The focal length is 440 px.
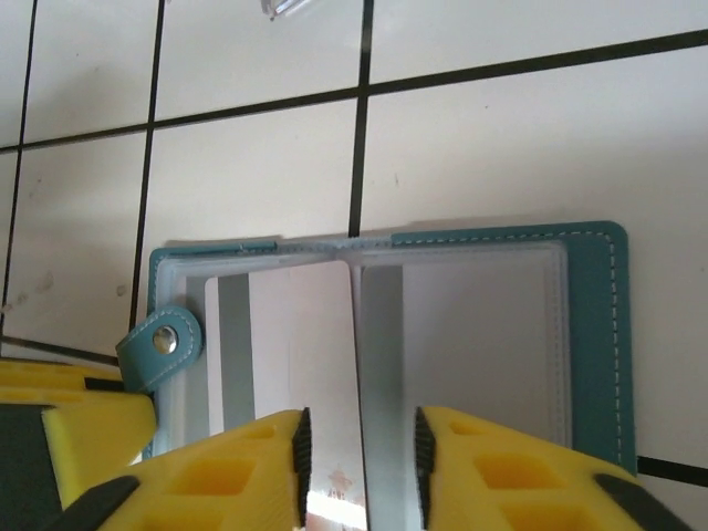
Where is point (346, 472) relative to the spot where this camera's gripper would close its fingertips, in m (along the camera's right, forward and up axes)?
(-0.004, 0.030, -0.023)

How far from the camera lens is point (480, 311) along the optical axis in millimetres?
118

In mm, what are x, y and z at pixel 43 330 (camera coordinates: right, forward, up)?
(-149, 208, -29)

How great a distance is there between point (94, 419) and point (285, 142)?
10.8 centimetres

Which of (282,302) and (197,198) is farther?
(197,198)

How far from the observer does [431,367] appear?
0.395 ft

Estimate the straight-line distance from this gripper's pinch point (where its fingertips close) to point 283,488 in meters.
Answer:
0.029

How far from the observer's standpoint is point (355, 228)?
13.8 cm

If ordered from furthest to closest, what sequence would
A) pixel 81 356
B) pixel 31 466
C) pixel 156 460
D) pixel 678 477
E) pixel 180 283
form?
pixel 81 356, pixel 180 283, pixel 31 466, pixel 678 477, pixel 156 460

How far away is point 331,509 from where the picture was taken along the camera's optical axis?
125 mm

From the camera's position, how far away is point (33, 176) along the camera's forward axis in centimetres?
22.1

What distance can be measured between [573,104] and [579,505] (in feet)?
0.317

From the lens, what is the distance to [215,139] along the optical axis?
0.167 metres

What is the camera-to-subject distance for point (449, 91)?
12.7cm

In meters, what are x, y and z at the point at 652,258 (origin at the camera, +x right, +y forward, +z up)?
(0.070, 0.102, 0.003)

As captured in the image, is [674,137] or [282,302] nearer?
[674,137]

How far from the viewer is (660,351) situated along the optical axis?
0.100 m

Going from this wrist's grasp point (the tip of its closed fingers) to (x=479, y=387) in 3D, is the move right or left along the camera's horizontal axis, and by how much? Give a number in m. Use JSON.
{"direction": "right", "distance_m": 0.031}

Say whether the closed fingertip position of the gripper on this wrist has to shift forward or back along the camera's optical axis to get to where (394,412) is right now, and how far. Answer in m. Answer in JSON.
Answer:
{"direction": "forward", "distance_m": 0.028}

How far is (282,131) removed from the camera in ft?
0.502

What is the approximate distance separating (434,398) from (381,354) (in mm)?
19

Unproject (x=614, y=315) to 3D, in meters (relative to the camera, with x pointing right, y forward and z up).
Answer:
(0.062, 0.103, -0.011)

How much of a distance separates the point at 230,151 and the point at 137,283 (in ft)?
0.225

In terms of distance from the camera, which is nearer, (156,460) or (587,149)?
(156,460)

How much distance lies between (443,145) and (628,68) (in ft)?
0.160

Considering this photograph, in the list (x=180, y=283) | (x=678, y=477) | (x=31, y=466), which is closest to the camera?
(x=678, y=477)

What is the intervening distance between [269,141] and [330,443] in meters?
0.103
